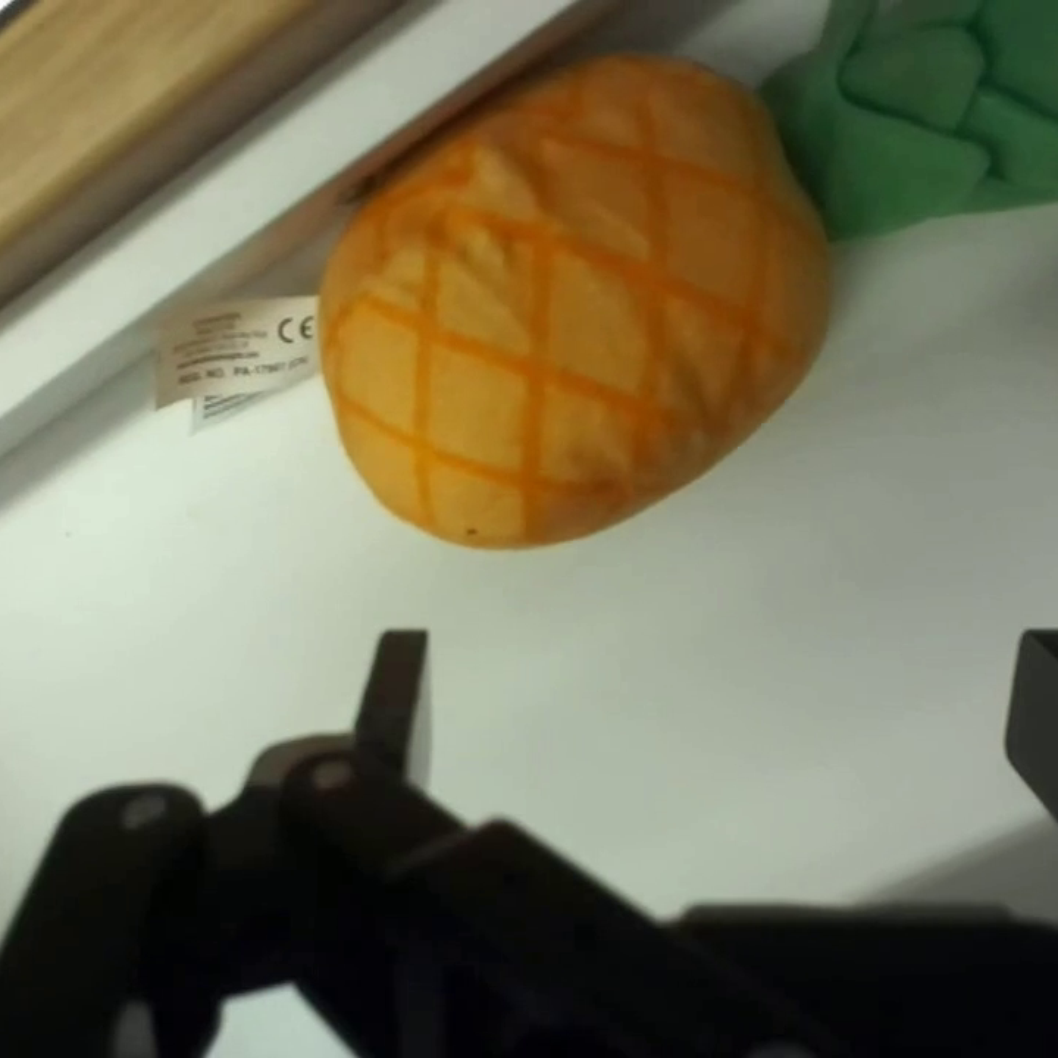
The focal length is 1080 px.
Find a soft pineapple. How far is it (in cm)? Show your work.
Location: (578, 309)
Opposite edges: (338, 435), (793, 178)
Apparent size = √((793 - 338)² + (435 - 178)²) = 523 px
Real size ≈ 9.3 cm
Distance from the camera = focal length × real size / apparent size = 1080 × 9.3 / 523 = 19.2 cm
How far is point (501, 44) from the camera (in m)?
0.146
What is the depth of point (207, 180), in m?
0.150
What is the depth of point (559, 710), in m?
0.292
